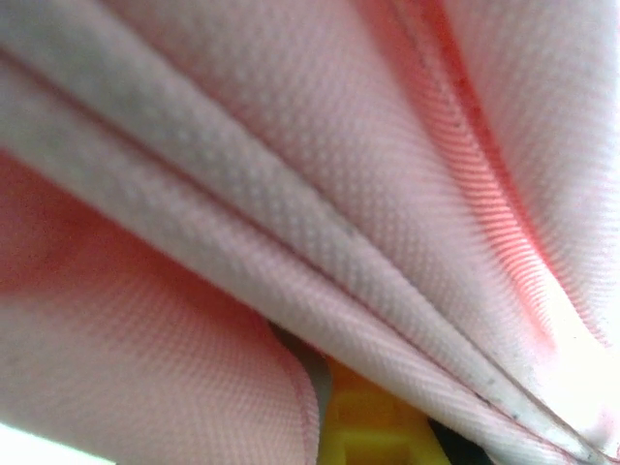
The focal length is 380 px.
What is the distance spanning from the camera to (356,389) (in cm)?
7.2

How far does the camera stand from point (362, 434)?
5.9 cm

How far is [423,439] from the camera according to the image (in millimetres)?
58

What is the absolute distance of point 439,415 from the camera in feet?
0.207

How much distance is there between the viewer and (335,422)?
6.3cm
